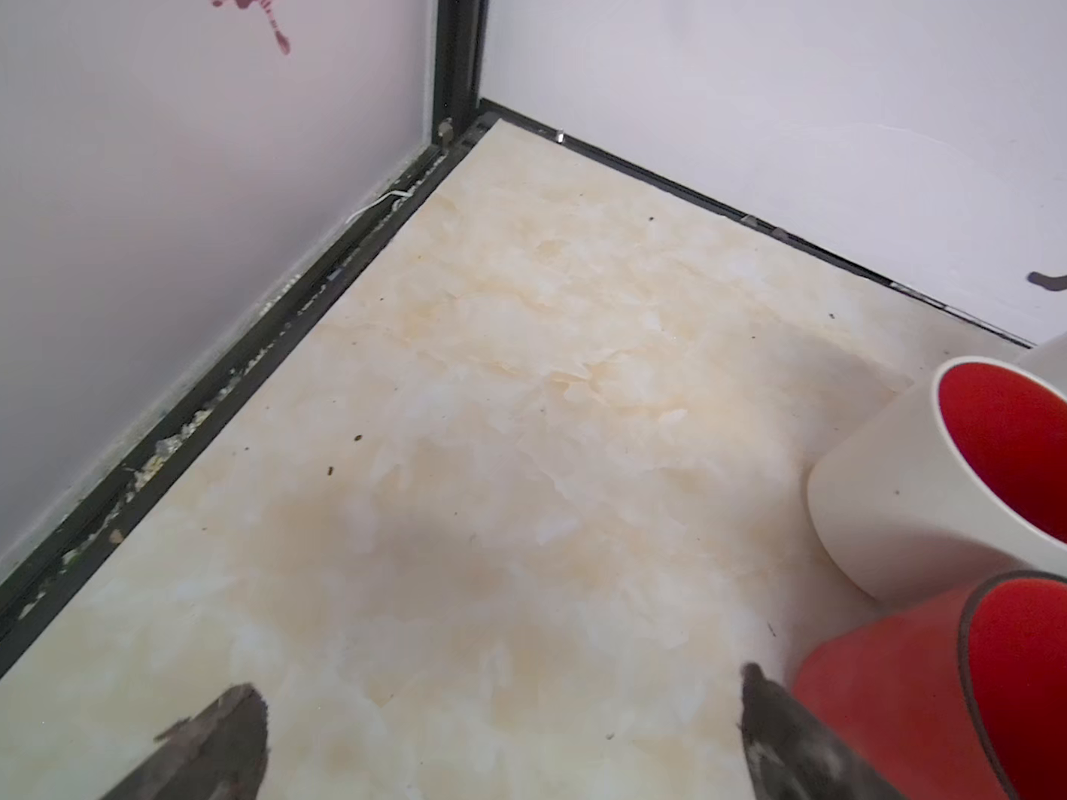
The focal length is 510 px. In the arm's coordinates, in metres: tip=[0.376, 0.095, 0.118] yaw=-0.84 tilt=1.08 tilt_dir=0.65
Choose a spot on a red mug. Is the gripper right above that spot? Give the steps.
Red mug: at (1013, 703)
Where the gripper would land: (450, 761)
Offset right in the picture ~ 0.206 m
Offset up in the picture ~ 0.017 m
Picture right, in the arm's axes = (cos(yaw), sin(yaw)) = (cos(-0.84), sin(-0.84)) = (0.667, -0.745)
Picture up, in the arm's axes = (-sin(yaw), cos(yaw)) = (0.745, 0.667)
Move = offset right * picture right + offset up * picture up = 0.206 * (0.667, -0.745) + 0.017 * (0.745, 0.667) = (0.150, -0.142) m
Target = tip + move = (0.376, 0.095) + (0.150, -0.142) = (0.526, -0.047) m
Distance to move = sqrt(0.150**2 + (-0.142)**2) = 0.207 m
Lined up (within 0.02 m)? 0.207 >= 0.02, so no
